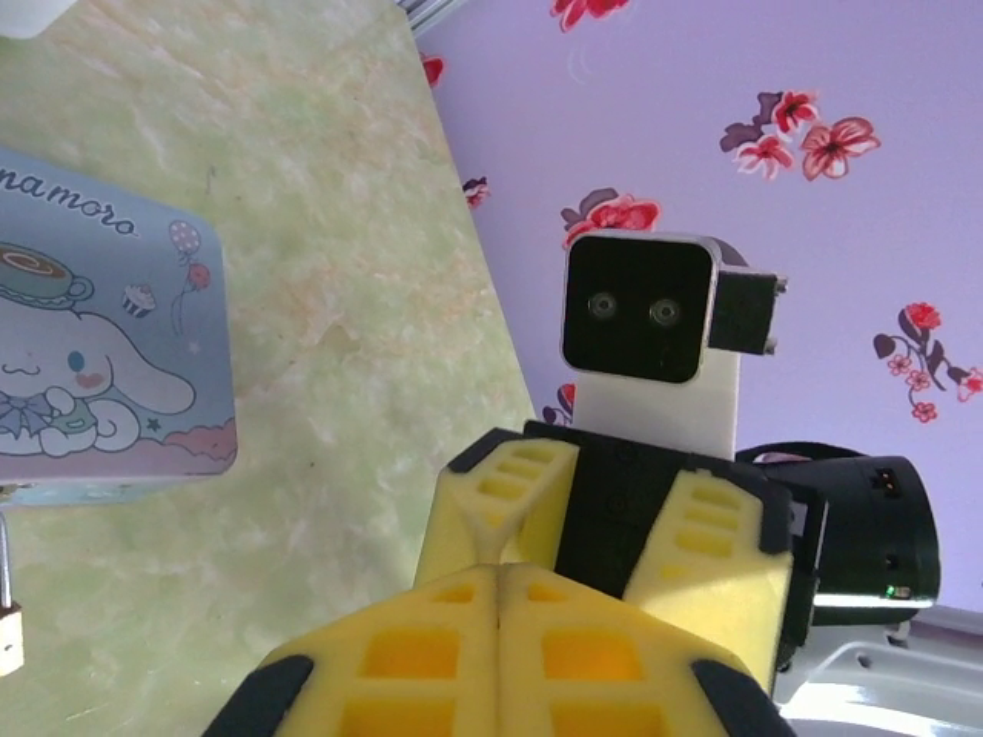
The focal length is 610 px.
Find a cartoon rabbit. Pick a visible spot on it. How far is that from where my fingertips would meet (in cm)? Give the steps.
Where the fingertips would meet: at (498, 556), depth ~ 9.5 cm
Cartoon rabbit: at (63, 356), depth ~ 22.5 cm
Ahead = object depth - fingertip depth = 22.5 - 9.5 = 13.0 cm
Right of the fingertips ~ -16.2 cm
Down from the fingertips ~ -3.4 cm
Total distance = sqrt(ahead**2 + right**2 + down**2) = sqrt(13.0**2 + (-16.2)**2 + (-3.4)**2) = 21.0 cm
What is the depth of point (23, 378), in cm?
21.2
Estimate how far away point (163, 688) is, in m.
0.287
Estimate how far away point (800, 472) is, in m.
0.239
